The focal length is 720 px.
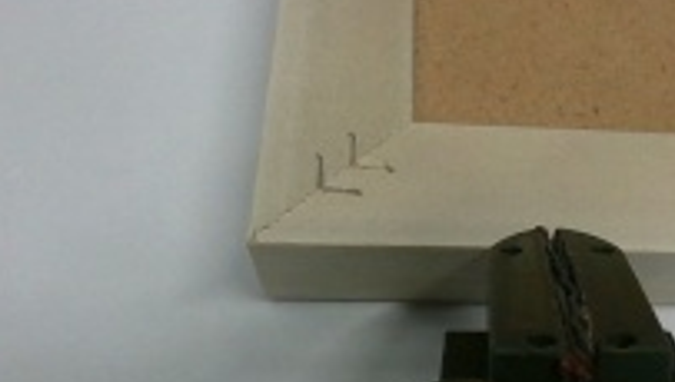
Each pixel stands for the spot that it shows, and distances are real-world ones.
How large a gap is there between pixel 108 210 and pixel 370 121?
0.054 m

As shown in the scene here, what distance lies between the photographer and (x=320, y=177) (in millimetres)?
139

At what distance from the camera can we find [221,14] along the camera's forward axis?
18.0 centimetres

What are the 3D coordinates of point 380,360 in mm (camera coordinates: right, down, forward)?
(8, 31, 130)

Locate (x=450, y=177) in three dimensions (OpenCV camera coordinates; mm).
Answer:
(20, -2, 126)

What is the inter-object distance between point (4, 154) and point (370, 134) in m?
0.074

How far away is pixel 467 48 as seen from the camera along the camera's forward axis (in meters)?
0.177

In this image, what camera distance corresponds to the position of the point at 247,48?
0.573ft

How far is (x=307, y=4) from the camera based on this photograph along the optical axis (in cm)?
16.5

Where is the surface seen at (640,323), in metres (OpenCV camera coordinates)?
(0.034, 0.015, 0.076)

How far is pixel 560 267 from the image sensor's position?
0.095 metres

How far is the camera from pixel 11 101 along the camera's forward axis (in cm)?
16.6

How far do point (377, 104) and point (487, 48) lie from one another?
49mm

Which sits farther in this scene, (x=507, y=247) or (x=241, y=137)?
(x=241, y=137)

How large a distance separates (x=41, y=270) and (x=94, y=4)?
6.7 centimetres

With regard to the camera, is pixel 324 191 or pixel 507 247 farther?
pixel 324 191

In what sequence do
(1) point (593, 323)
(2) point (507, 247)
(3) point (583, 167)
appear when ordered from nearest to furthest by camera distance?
1. (1) point (593, 323)
2. (2) point (507, 247)
3. (3) point (583, 167)

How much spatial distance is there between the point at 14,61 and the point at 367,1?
75mm

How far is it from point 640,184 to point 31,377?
11.2 centimetres

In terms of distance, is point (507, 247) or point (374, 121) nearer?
point (507, 247)

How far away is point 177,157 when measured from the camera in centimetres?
15.8

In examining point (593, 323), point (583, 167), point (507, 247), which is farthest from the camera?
point (583, 167)

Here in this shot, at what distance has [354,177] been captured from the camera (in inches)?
5.33
